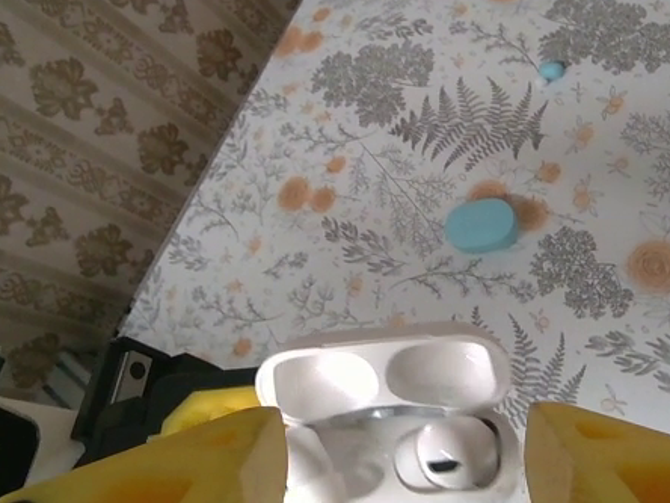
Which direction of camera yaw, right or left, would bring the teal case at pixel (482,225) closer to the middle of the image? Right.
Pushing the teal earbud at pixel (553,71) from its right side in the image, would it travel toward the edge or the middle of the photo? The middle.
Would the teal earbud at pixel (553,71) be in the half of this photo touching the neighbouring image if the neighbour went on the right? Yes.
